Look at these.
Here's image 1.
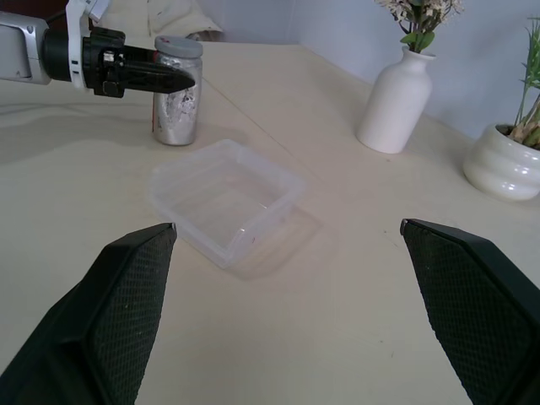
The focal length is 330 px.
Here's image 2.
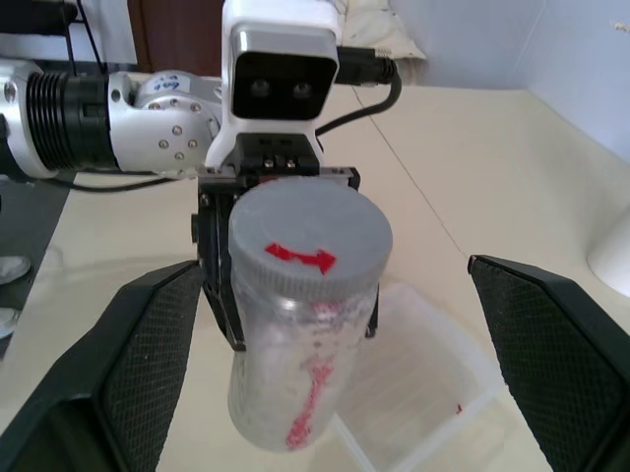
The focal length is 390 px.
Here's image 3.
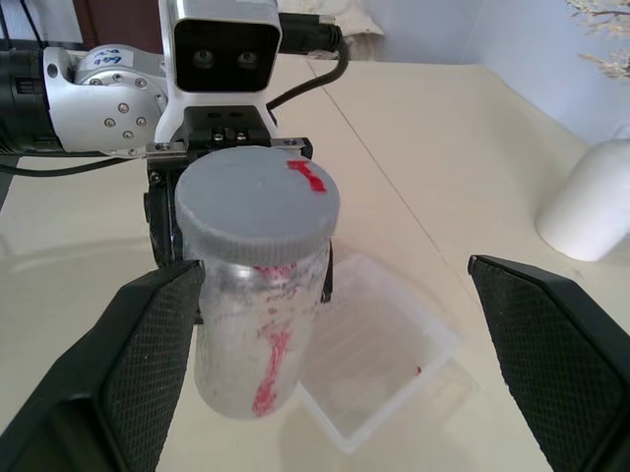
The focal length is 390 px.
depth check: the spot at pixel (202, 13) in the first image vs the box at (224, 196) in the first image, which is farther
The spot at pixel (202, 13) in the first image.
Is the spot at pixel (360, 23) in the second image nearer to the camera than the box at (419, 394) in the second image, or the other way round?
The box at (419, 394) in the second image.
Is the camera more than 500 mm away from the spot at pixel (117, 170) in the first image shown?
No.
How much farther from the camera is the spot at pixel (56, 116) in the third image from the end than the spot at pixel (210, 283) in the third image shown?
285 mm.
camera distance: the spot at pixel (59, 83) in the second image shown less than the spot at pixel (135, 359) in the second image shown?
No.
